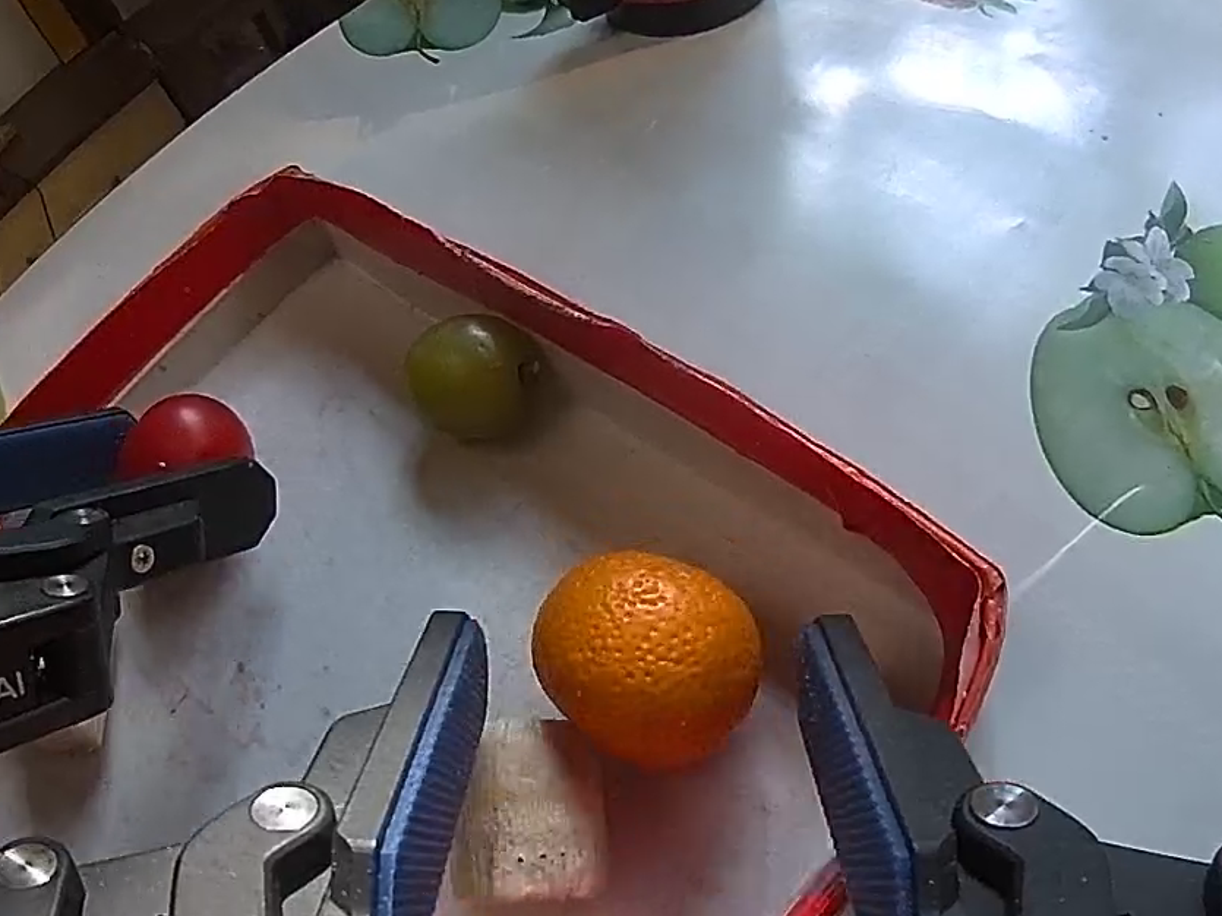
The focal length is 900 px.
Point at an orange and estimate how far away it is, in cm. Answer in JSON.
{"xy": [649, 654], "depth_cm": 11.8}
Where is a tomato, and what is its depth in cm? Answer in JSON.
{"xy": [185, 430], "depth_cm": 17.3}
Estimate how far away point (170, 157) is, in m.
0.262
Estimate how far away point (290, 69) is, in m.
0.276
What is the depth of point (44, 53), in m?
1.554
